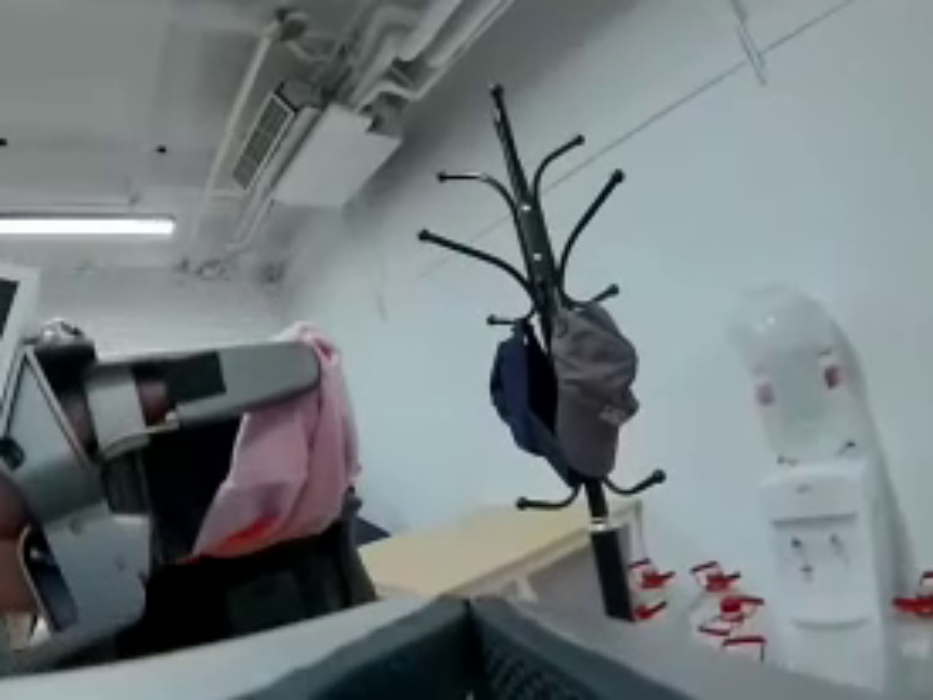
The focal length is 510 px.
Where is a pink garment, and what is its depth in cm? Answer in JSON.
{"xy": [292, 471], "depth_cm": 22.8}
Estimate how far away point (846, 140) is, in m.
1.295
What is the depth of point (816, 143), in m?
1.369
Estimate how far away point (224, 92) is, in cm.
282.9
